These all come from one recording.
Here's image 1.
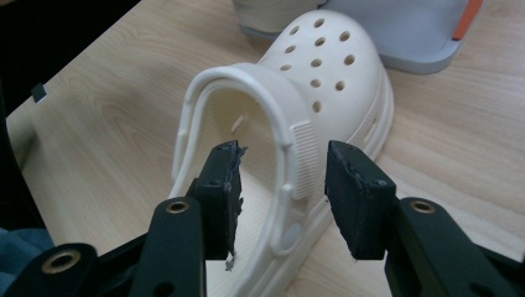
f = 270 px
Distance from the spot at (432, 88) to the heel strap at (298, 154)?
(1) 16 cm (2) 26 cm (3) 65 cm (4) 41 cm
(1) 16 cm

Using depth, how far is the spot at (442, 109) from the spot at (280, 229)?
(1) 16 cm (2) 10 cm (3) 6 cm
(1) 16 cm

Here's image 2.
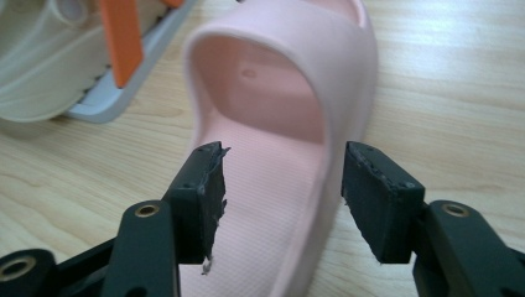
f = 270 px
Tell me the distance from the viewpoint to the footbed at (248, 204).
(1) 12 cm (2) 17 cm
(2) 17 cm

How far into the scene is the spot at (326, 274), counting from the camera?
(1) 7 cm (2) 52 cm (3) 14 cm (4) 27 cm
(3) 14 cm

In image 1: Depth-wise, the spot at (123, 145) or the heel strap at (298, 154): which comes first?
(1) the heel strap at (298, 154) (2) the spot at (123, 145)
(1) the heel strap at (298, 154)

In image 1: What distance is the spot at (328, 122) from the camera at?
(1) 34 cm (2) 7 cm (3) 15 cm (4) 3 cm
(3) 15 cm

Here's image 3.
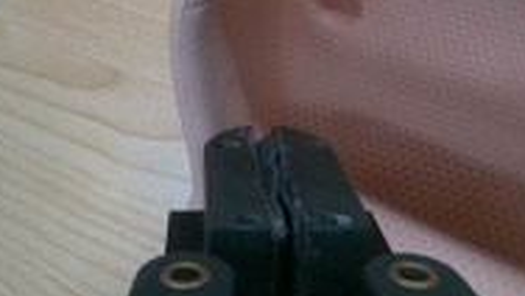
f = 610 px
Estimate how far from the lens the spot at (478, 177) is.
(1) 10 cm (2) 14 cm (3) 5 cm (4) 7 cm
(2) 14 cm

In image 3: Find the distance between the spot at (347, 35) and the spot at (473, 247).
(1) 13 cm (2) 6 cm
(2) 6 cm

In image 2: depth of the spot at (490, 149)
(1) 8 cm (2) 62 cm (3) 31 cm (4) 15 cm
(4) 15 cm

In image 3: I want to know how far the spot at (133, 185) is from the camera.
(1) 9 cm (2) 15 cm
(2) 15 cm

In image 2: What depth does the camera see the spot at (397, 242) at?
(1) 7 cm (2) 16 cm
(1) 7 cm

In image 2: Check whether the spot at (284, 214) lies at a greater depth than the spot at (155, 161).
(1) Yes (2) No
(2) No

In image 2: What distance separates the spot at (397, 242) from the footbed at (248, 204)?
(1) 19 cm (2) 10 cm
(2) 10 cm

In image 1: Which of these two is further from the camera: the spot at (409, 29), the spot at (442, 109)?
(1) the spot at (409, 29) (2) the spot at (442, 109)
(1) the spot at (409, 29)

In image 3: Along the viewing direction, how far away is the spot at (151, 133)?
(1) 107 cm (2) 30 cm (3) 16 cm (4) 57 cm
(3) 16 cm

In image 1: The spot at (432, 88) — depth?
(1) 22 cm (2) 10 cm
(1) 22 cm

